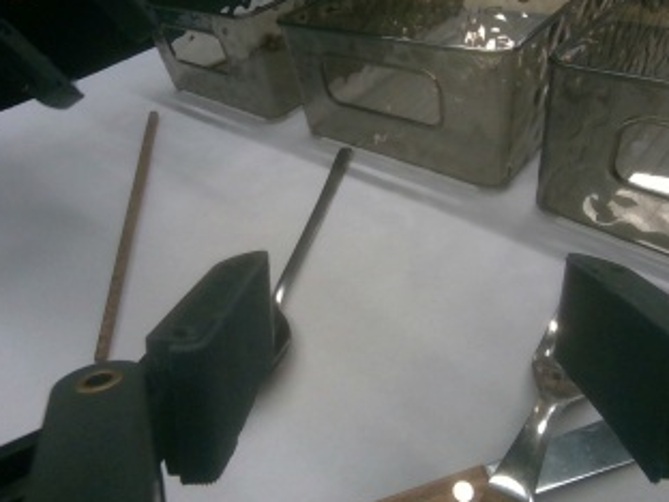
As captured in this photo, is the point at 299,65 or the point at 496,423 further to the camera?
the point at 299,65

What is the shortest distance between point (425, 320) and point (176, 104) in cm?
31.8

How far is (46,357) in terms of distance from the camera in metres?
0.227

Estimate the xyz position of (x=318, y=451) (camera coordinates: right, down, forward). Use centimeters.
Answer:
(-0.5, 7.1, 16.7)

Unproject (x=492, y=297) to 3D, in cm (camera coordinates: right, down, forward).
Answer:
(6.9, 2.0, 19.9)

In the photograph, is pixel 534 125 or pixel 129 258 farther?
pixel 129 258

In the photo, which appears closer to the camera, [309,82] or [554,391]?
[554,391]

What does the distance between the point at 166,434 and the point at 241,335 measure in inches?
0.73

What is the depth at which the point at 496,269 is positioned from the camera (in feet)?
0.687

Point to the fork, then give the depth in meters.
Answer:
(545, 406), 0.156 meters

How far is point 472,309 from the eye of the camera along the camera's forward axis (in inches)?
7.72

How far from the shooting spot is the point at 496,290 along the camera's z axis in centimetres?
20.1

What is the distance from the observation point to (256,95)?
0.348 m

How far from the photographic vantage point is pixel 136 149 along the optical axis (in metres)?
0.365

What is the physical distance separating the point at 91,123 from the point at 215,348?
1.353 feet

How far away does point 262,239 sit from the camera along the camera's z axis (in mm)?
259

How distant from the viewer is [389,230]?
0.243 metres
